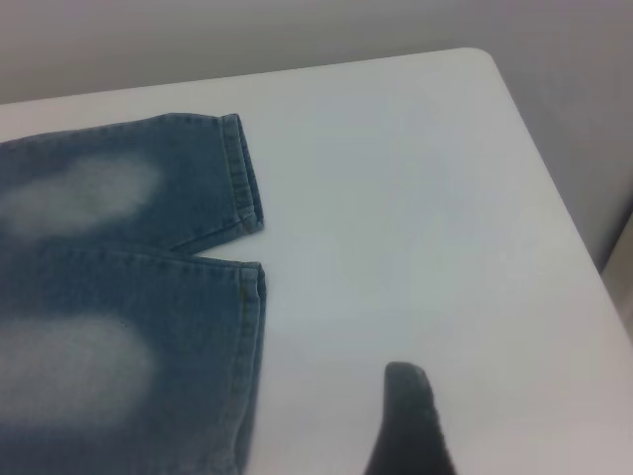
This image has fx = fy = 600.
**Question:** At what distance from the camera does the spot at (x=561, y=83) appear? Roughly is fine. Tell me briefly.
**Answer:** It's about 33 inches away.

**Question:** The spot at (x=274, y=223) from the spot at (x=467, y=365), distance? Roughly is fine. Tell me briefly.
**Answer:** My estimate is 9 inches.

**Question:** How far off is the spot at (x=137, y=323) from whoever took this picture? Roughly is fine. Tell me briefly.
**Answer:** About 20 inches.

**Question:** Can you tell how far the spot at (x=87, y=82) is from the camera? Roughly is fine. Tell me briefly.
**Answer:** Roughly 32 inches.

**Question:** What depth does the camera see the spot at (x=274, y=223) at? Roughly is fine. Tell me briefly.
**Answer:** Estimated at 22 inches.

